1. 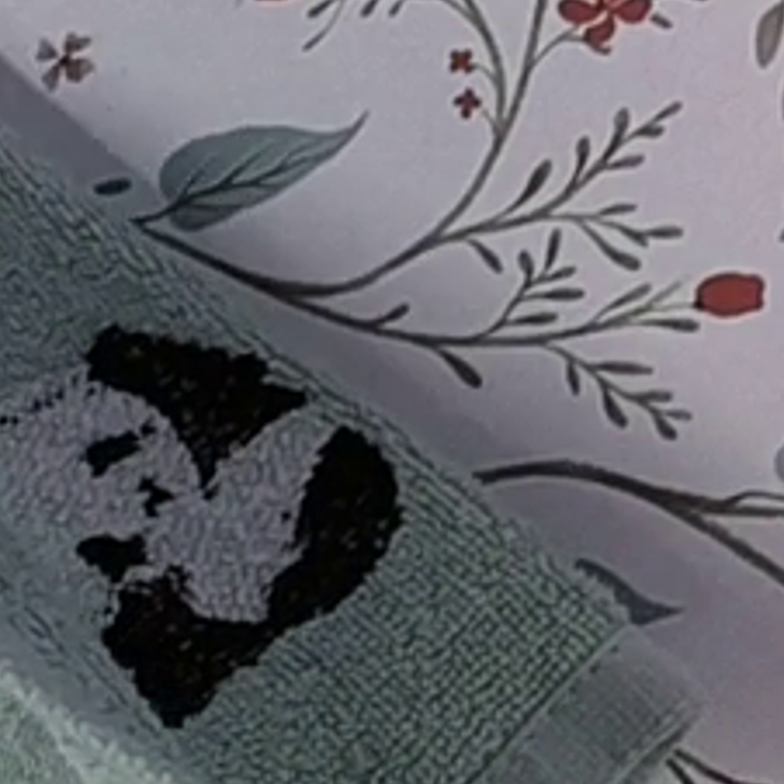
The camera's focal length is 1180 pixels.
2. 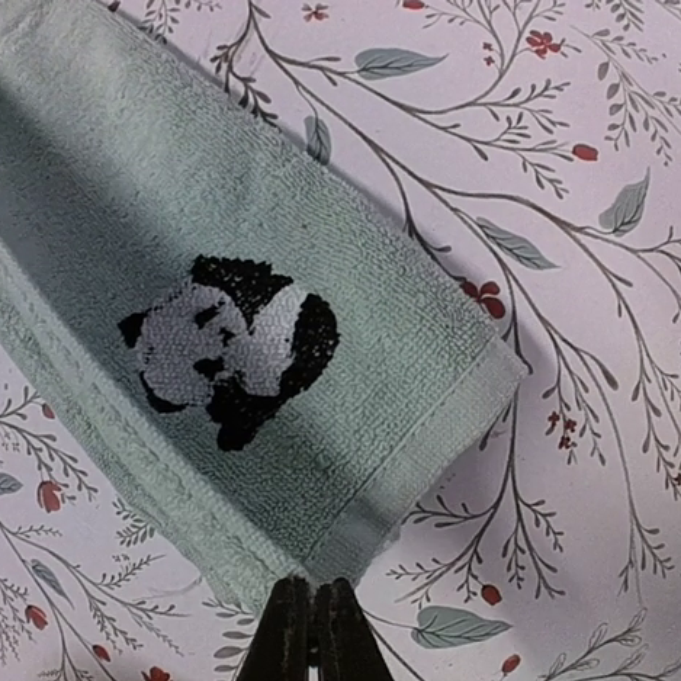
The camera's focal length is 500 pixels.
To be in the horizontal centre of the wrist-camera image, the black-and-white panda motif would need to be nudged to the right.
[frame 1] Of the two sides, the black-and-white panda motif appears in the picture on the left.
